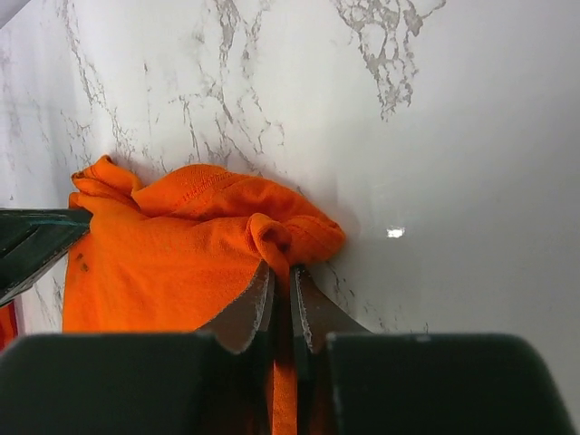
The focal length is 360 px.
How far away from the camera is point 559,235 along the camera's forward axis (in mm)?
98

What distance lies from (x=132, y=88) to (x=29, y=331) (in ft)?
1.170

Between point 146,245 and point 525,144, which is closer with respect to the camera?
point 525,144

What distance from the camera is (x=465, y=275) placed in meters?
0.114

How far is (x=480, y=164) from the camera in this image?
0.108 meters

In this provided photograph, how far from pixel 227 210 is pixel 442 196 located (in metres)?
0.091

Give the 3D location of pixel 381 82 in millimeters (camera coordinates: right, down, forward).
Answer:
(33, -48, 124)

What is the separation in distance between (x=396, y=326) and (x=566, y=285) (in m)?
0.054

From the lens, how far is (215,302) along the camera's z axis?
0.566 feet

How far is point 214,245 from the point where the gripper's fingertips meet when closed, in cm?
3.6

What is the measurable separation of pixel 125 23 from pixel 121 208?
0.378 feet

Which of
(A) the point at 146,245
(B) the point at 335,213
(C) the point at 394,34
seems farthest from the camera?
(A) the point at 146,245

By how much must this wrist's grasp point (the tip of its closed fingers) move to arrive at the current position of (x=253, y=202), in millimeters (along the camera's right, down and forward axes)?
(-13, -28, 6)

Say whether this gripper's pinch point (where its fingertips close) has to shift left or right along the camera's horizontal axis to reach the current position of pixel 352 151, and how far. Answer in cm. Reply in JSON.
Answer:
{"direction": "right", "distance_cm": 2.6}

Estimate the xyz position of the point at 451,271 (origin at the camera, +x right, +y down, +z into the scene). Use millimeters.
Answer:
(54, 17, 116)

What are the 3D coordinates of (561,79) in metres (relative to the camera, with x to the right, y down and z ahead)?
(0.073, -0.037, 0.094)

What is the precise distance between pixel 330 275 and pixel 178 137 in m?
0.116

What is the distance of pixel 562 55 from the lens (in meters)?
0.093

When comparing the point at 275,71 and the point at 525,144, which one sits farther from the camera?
the point at 275,71

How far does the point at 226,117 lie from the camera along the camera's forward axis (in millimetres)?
173

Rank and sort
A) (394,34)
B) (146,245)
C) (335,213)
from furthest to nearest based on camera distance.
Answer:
(146,245) → (335,213) → (394,34)

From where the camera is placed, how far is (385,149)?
0.126 meters

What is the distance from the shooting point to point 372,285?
13.5 cm

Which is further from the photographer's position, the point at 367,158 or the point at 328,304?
the point at 367,158

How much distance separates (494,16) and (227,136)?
11.6cm

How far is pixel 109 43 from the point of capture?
0.231 m

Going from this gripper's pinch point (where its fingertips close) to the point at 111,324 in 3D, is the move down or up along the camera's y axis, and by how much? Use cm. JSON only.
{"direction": "down", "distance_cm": 4.9}
